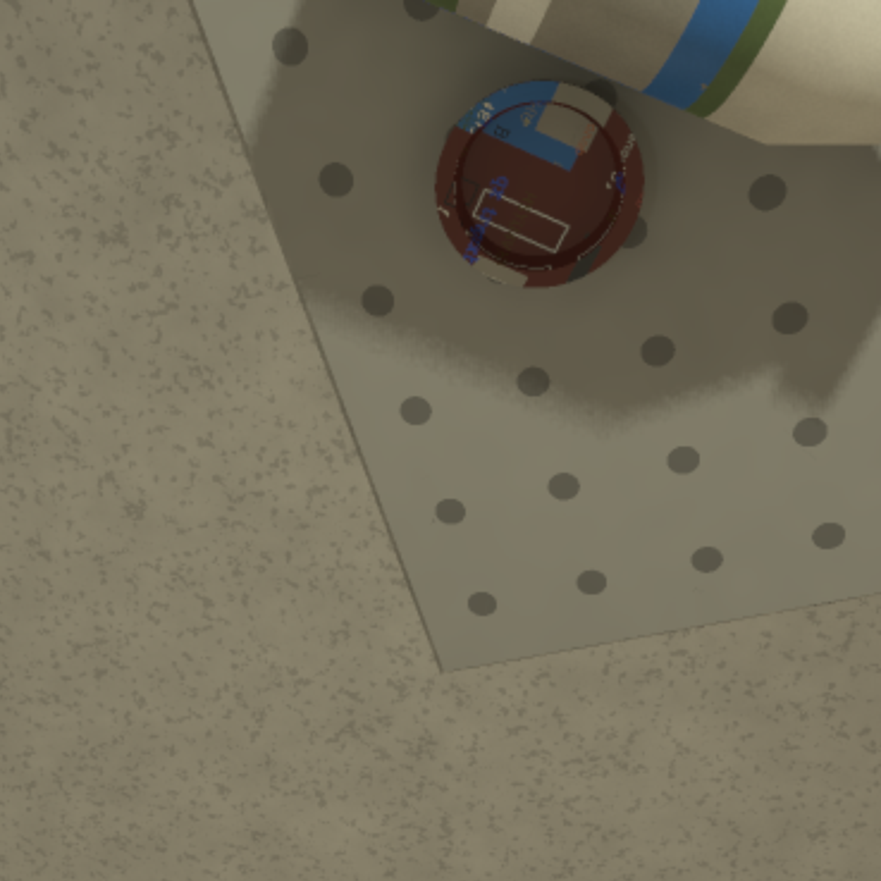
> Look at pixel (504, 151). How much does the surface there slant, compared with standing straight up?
90 degrees
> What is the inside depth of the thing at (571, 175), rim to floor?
0.007 meters
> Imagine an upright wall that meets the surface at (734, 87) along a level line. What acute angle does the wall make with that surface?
52 degrees
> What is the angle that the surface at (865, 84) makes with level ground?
26 degrees
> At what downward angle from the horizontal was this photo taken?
63 degrees
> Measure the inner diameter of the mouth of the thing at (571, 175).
0.043 meters
